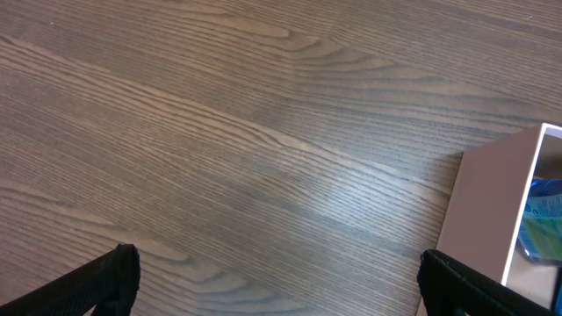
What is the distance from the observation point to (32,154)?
34.0 cm

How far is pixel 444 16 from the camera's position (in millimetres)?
335

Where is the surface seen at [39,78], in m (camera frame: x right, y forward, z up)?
(-0.309, 0.359, 0.103)

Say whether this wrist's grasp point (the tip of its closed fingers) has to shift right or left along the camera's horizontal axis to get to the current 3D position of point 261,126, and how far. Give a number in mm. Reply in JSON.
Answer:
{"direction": "left", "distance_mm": 23}

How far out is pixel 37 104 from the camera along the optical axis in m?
0.35

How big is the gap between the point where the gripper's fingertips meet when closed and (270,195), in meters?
0.22

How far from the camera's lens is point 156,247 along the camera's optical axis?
310 millimetres

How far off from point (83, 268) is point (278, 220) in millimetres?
240

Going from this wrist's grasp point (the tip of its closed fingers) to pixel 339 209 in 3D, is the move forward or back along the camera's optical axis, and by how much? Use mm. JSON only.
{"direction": "forward", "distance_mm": 208}

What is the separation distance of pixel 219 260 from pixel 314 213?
112 mm

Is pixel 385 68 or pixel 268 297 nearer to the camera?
pixel 268 297

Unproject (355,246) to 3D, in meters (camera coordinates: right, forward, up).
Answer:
(0.076, 0.296, -0.090)

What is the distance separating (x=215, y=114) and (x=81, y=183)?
17.6 centimetres

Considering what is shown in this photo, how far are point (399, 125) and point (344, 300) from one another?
0.640 feet

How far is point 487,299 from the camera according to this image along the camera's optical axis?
0.07 meters

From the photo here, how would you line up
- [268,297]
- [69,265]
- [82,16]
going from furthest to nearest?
1. [82,16]
2. [69,265]
3. [268,297]

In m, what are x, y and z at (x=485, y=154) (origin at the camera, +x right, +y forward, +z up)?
(0.188, 0.262, 0.004)

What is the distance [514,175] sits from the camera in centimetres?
21.2

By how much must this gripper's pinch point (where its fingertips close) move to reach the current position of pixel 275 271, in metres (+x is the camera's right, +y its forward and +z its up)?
(-0.006, 0.201, -0.083)

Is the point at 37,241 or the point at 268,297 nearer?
the point at 268,297

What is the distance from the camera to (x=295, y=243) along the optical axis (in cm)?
30.0

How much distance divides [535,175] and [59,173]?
52.5 centimetres

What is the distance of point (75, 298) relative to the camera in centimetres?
6.6

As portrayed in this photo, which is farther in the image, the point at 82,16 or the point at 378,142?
the point at 82,16

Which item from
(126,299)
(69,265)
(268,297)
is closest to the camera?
(126,299)

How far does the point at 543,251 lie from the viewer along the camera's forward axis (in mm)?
247

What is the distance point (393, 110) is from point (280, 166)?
5.58 inches
